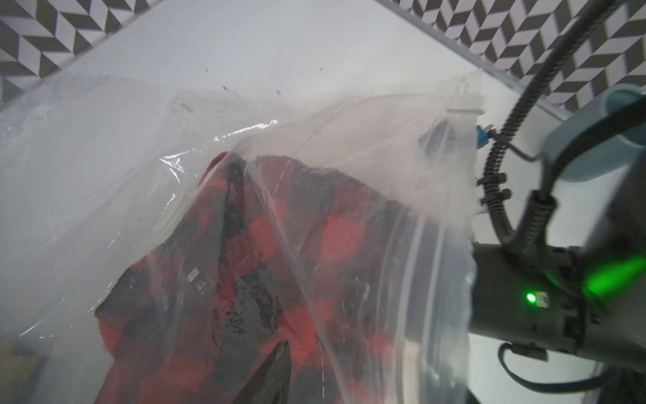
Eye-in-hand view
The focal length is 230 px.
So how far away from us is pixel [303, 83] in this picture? 312 mm, roughly.
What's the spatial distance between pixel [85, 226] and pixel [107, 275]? roughly 61 mm
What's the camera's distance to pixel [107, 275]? Pixel [107, 275] sits about 231 mm away.
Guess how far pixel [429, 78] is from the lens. Estimated at 333 mm.
